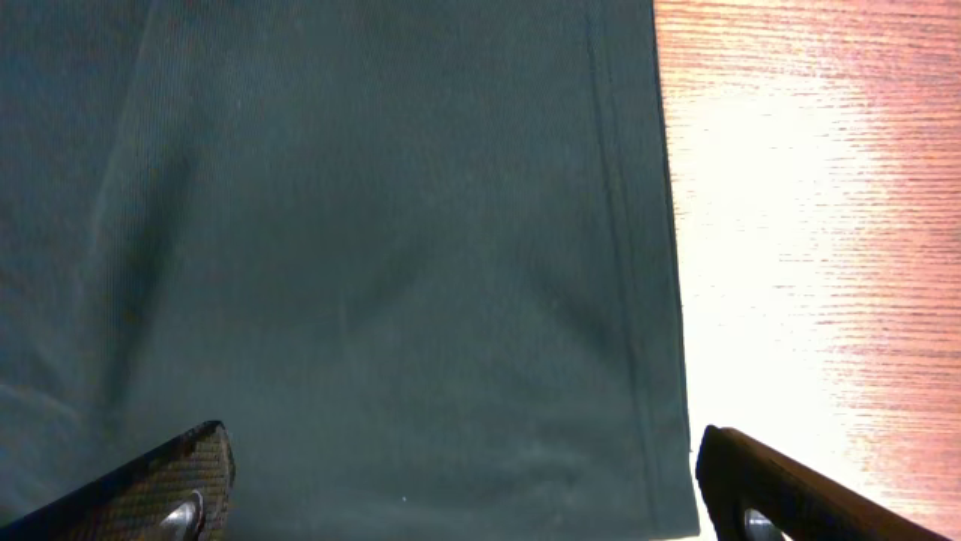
- the dark fabric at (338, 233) forward offset from the jaw tips along the tool axis: 0.101 meters
- horizontal and vertical end effector correction for the dark fabric: 0.053 meters to the left, then 0.007 meters up
